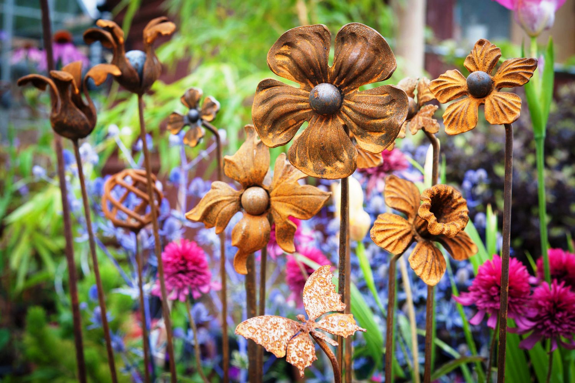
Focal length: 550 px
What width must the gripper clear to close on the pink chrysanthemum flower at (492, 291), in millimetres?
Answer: 84 mm
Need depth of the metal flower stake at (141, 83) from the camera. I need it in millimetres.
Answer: 634 mm
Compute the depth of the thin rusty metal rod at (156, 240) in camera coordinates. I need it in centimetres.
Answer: 65.1 cm
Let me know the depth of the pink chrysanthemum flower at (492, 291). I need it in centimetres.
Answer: 63.6 cm
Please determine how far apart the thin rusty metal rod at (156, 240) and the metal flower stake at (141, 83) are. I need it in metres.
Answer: 0.182 m
